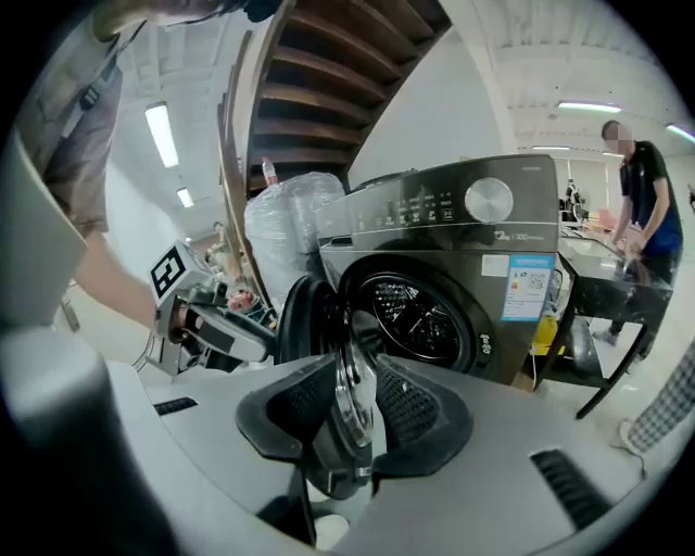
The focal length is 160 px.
how far between the washing machine near (456, 244) and pixel (457, 289)
[A] 8.0 cm
[B] 2.2 cm
[C] 15.0 cm
[D] 4.2 cm
[A]
Find the depth of the washing machine near (456, 244).
[A] 23.7 cm
[B] 40.9 cm
[A]
Which is closer to the camera if you compare pixel (457, 289) and pixel (364, 164)?
[A] pixel (457, 289)
[B] pixel (364, 164)
[A]
